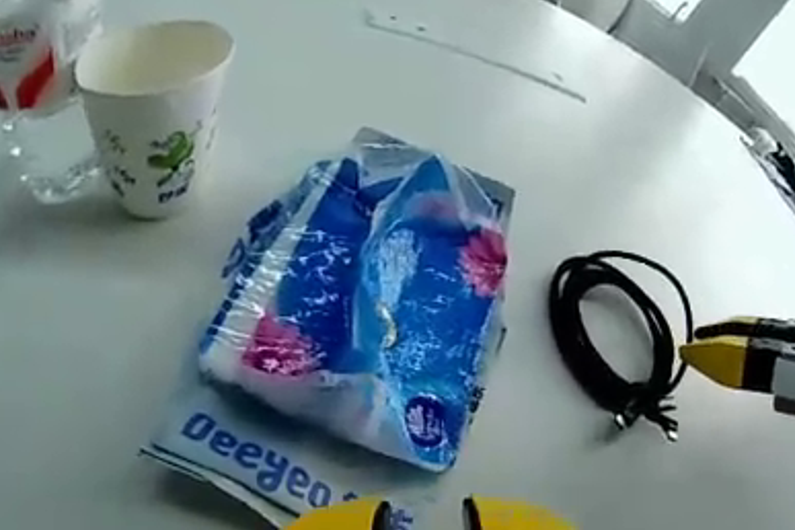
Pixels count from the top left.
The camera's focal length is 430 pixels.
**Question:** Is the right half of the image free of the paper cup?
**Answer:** Yes.

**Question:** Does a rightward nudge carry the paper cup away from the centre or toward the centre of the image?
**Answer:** Toward the centre.

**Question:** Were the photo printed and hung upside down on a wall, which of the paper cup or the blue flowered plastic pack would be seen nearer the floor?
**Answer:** The paper cup.

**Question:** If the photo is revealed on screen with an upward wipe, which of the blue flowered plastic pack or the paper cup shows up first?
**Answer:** The blue flowered plastic pack.

